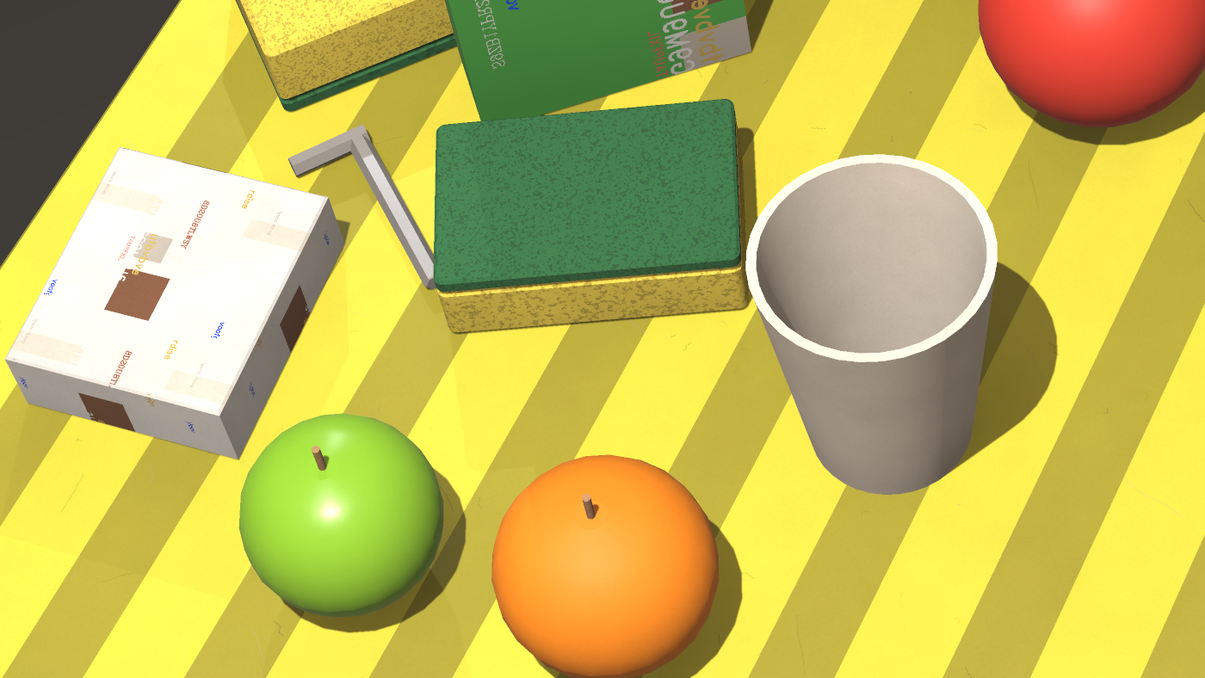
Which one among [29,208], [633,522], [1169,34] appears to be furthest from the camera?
[29,208]

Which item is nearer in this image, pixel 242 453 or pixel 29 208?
pixel 242 453

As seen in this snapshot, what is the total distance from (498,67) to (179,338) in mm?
138

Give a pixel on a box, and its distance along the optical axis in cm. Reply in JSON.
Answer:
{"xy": [176, 302], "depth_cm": 107.0}

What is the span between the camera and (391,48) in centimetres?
113.5

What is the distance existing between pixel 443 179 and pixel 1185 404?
0.245 metres

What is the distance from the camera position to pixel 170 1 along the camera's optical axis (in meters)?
2.089

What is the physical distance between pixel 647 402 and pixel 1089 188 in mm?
159

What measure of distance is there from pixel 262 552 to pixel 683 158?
0.621 feet

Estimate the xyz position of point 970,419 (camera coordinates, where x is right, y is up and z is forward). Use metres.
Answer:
(0.111, -0.024, 1.017)

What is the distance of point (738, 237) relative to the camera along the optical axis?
41.44 inches

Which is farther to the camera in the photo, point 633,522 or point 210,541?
point 210,541

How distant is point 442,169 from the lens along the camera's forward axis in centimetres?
108.2

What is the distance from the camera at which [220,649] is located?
1031 mm

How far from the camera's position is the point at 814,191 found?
38.90 inches

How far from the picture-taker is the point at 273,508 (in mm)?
994

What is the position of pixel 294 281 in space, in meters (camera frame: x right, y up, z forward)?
(-0.098, 0.018, 1.076)

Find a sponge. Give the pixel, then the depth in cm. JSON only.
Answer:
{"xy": [590, 216], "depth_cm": 106.4}

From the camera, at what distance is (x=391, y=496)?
993 mm
